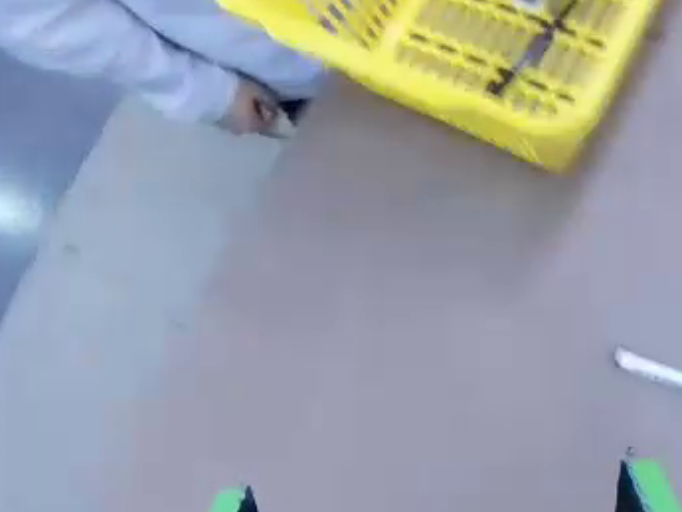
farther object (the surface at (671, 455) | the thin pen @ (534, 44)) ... thin pen @ (534, 44)
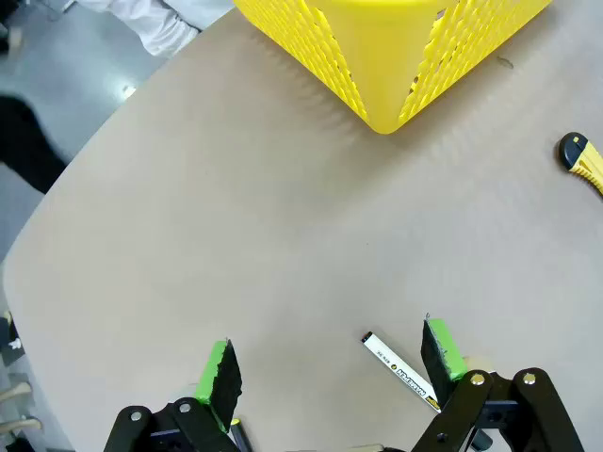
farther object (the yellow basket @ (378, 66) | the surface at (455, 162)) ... surface at (455, 162)
